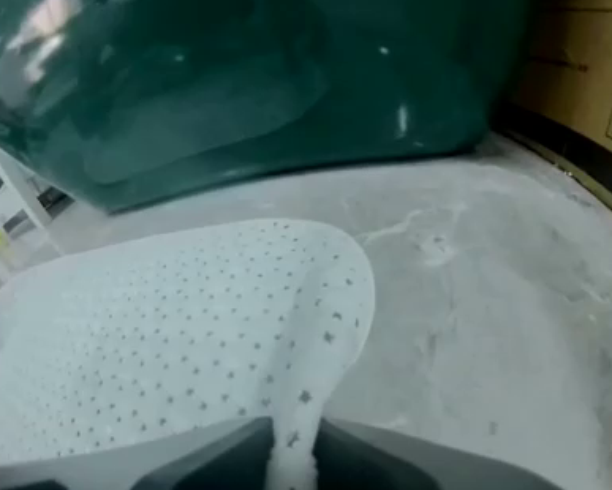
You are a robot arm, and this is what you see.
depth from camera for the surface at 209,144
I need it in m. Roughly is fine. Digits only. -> 0.30
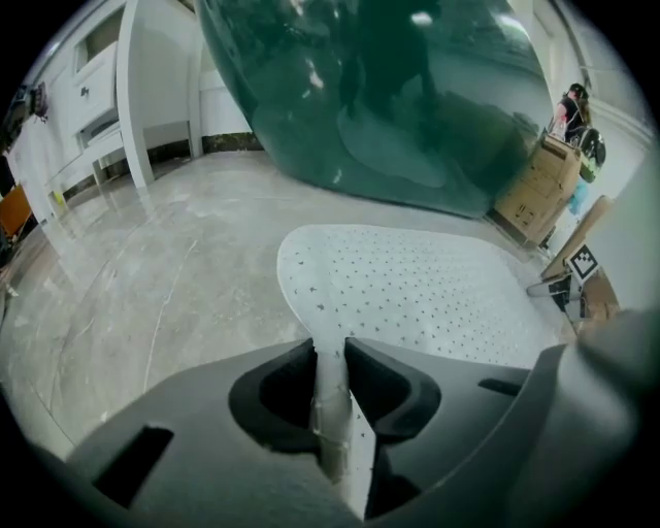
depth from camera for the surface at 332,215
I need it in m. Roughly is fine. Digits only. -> 0.26
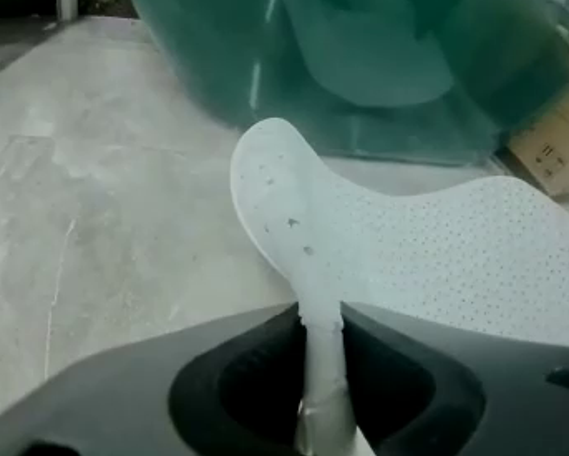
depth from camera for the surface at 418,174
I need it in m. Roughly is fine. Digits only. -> 0.48
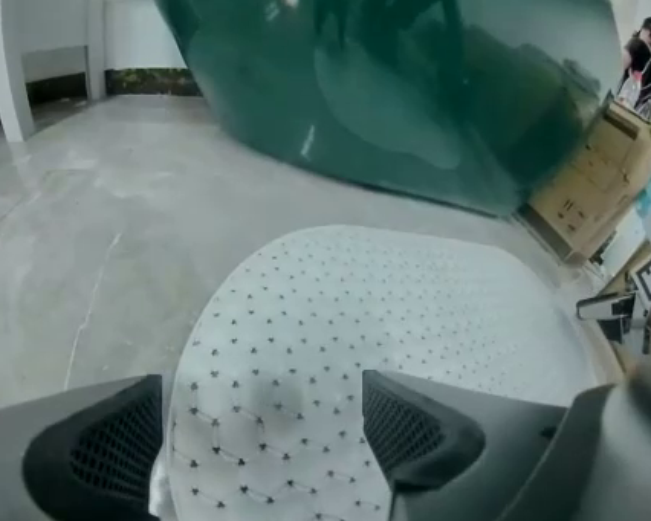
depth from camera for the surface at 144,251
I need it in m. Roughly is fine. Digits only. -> 0.15
